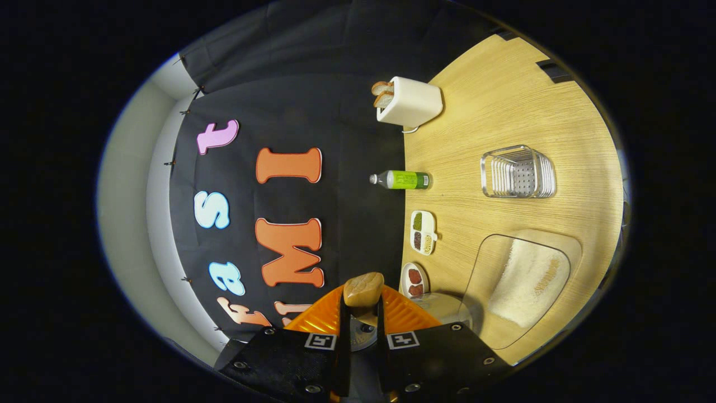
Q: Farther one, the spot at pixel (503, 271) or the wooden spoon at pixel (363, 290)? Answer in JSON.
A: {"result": "spot at pixel (503, 271)"}
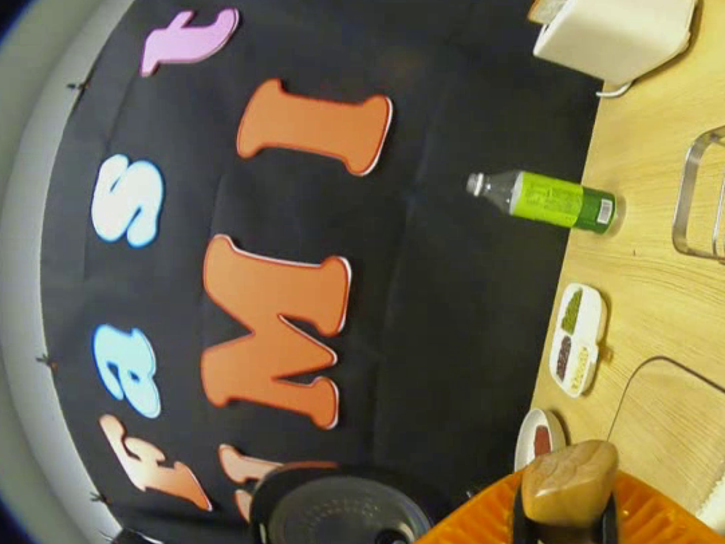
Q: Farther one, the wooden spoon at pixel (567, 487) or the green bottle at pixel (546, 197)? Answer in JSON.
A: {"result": "green bottle"}
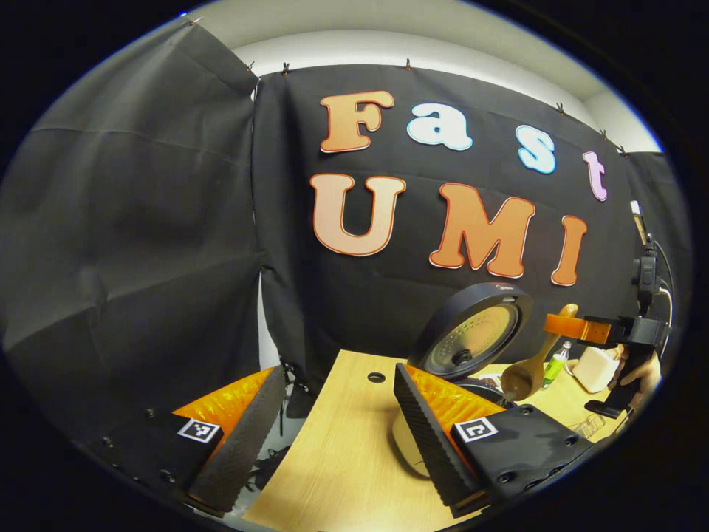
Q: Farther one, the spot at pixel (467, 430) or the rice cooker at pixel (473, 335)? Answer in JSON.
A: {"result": "rice cooker at pixel (473, 335)"}
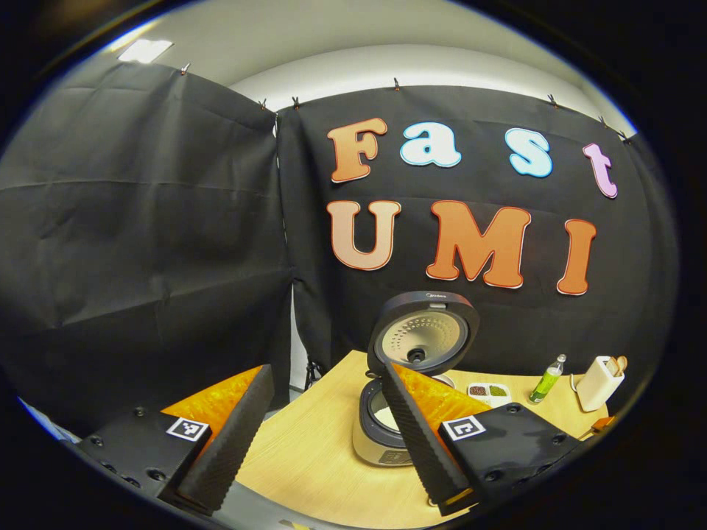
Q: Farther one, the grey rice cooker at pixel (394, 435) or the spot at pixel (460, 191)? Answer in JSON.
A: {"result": "spot at pixel (460, 191)"}
